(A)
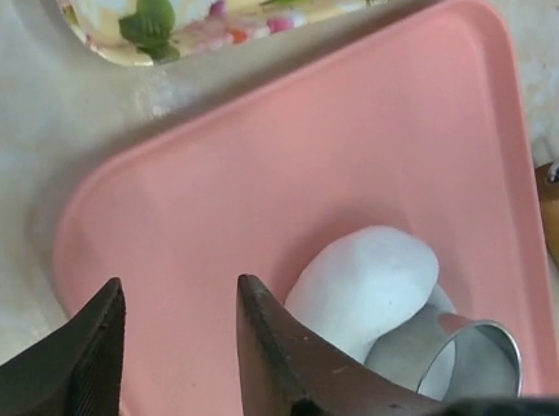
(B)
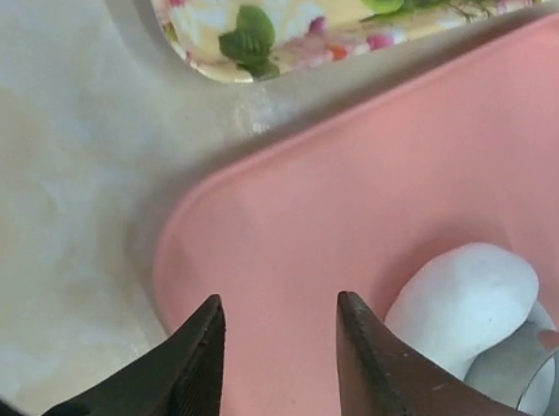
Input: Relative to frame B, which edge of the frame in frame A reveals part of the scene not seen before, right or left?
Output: right
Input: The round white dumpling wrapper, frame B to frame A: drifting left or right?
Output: left
